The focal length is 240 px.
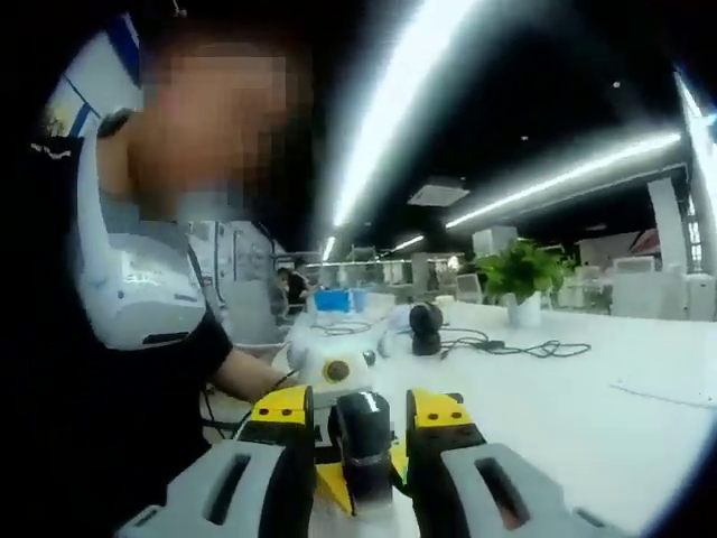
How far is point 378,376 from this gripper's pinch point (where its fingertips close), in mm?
391

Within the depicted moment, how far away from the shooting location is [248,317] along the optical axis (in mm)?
1327

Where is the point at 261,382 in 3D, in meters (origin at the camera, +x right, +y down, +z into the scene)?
(-0.201, 0.198, 0.378)

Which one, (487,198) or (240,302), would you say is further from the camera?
(487,198)

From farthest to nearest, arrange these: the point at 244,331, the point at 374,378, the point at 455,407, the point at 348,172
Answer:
the point at 348,172 → the point at 244,331 → the point at 374,378 → the point at 455,407

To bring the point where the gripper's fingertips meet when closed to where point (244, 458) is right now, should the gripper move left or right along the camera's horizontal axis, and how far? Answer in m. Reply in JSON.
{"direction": "left", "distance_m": 0.045}

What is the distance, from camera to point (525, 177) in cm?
305.8

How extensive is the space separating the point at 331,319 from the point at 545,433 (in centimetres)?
111.6

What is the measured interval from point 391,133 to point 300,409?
3058 millimetres

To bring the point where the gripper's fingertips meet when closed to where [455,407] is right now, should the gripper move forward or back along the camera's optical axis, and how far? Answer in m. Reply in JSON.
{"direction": "back", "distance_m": 0.051}

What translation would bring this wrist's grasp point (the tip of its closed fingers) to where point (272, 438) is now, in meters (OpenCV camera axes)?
(-0.042, -0.005, -0.071)

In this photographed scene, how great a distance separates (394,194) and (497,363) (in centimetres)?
416.4

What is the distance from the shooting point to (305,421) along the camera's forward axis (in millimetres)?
71

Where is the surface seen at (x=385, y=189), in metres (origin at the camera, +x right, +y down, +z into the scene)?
(0.298, -1.564, 4.070)

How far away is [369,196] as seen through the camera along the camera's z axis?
4343mm

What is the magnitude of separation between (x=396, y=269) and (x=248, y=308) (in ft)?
14.954

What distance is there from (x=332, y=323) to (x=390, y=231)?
5064 mm

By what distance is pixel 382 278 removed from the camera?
18.701 ft

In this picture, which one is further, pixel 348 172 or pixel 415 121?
pixel 348 172

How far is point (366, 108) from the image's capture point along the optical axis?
2030 mm

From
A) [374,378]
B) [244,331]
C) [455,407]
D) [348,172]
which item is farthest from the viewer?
[348,172]

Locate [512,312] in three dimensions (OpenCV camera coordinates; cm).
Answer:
(54.1, 13.3, 77.4)

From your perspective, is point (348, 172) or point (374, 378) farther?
point (348, 172)

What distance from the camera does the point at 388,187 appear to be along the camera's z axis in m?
4.005

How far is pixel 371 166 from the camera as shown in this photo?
10.413 feet

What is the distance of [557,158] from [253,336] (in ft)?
13.719

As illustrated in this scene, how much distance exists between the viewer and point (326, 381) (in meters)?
0.220
